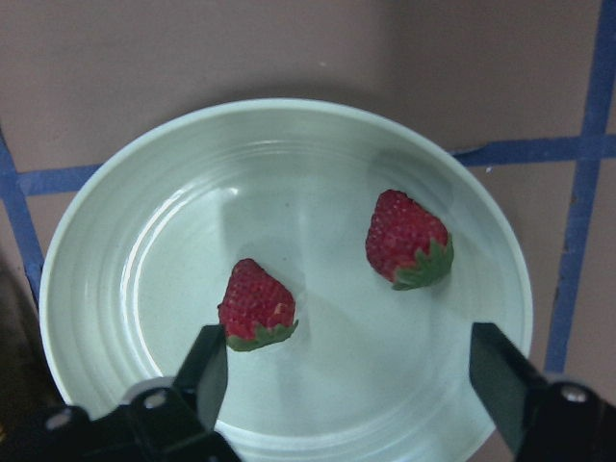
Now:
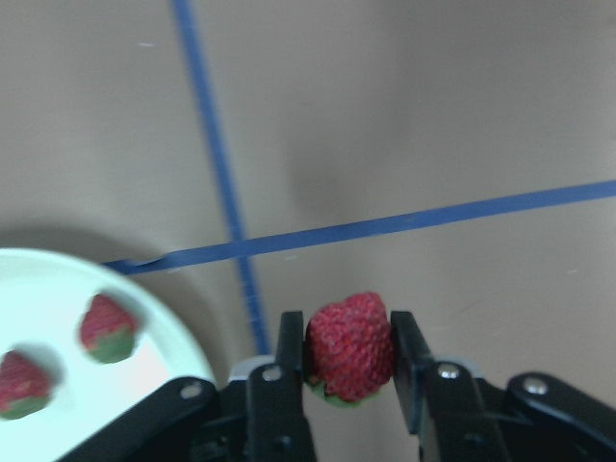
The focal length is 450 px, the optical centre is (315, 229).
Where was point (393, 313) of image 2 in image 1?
on the gripper
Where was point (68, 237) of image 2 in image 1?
[351, 101]
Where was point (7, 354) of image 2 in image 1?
[241, 263]
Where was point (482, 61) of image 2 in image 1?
out of view
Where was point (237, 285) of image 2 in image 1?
[569, 201]
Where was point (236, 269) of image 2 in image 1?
[575, 177]
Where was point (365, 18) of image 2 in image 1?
out of view
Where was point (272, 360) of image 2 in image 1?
on the gripper
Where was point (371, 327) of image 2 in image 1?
moved
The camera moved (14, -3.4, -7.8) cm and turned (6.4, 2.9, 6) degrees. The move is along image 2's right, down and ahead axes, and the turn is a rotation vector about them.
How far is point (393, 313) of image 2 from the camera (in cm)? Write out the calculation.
Same point in image 1: it moves with the camera, so can't triangulate
Estimated depth ≈ 15.3 cm
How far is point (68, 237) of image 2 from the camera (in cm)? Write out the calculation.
Same point in image 1: (351, 101)
Lens distortion: small
Corrected for the turn = (351, 101) rotated by (-6.4, -2.9, -6) degrees = (317, 152)
Parallax in x = 317 - 68 = 249 px
Pixels from centre = 317 - 315 = 2 px
Depth = (focal length × move right - pixels from centre × move ahead) / parallax = (450 × 14 - 2 × (-7.8)) / 249 = (6300 - (-15.6)) / 249 = 6315.6 / 249 = 25.4 cm
